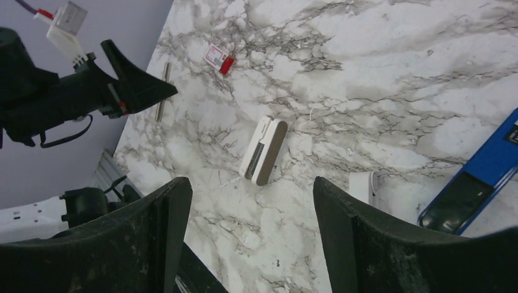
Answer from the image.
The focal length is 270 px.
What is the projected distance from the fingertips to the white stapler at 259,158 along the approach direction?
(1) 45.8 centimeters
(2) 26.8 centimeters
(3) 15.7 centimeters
(3)
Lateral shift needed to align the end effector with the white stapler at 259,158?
right 0.5 centimeters
